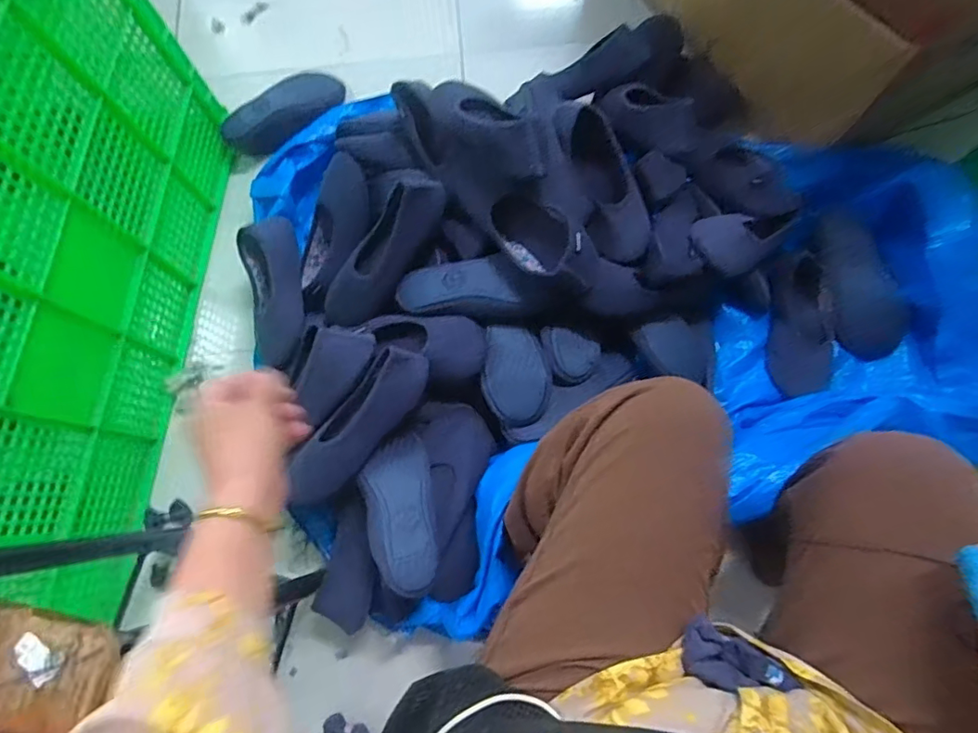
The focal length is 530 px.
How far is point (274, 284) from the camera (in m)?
0.837
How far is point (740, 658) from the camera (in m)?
0.341
